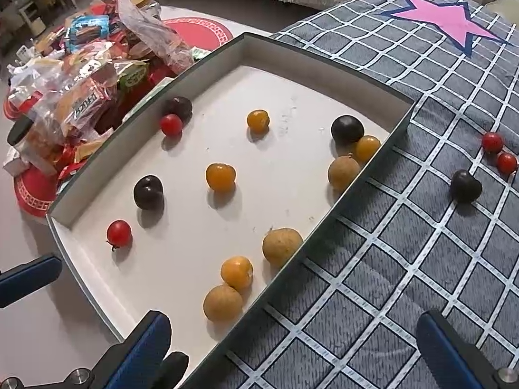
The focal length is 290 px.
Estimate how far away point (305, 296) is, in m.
0.20
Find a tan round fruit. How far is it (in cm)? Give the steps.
Location: (282, 243)
Edges: (267, 259), (292, 229)
Apparent size = sqrt((292 - 267)^2 + (259 - 229)^2) = 39 px
Physical size: about 2.6 cm
Distance = focal length * physical size / apparent size = 290 * 2.6 / 39 = 19.3 cm
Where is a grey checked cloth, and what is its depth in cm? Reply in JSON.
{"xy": [321, 387], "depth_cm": 17.1}
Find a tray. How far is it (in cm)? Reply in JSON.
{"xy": [171, 265], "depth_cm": 20.8}
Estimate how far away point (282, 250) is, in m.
0.19
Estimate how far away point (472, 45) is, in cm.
30.3
